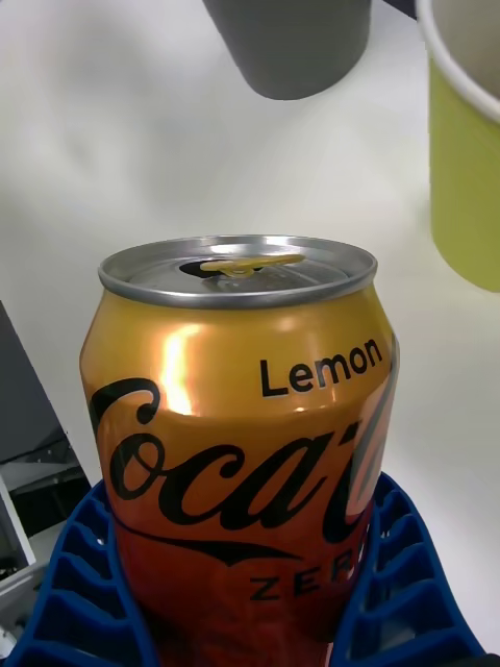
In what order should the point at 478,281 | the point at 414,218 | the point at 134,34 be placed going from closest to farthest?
the point at 478,281
the point at 414,218
the point at 134,34

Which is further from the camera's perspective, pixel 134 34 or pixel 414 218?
pixel 134 34

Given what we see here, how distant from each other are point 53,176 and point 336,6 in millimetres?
427

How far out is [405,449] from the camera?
355 mm

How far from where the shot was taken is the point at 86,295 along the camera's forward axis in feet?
1.682

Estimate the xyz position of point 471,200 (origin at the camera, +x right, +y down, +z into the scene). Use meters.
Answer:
(0.141, -0.085, 0.253)

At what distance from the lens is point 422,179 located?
0.408 m

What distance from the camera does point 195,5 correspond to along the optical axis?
0.577m

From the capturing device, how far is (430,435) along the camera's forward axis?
1.154 ft

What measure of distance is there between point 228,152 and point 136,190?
0.129m

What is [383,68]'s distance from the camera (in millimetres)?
452

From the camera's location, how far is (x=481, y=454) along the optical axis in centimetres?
33.5

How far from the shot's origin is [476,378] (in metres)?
0.350

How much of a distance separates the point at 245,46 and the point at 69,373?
0.413m

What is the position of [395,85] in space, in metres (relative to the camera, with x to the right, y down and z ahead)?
(0.163, -0.274, 0.441)

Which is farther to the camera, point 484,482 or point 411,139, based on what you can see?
point 411,139

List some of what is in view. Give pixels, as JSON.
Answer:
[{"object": "can", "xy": [236, 418]}]

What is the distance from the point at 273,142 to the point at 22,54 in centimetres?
52.7
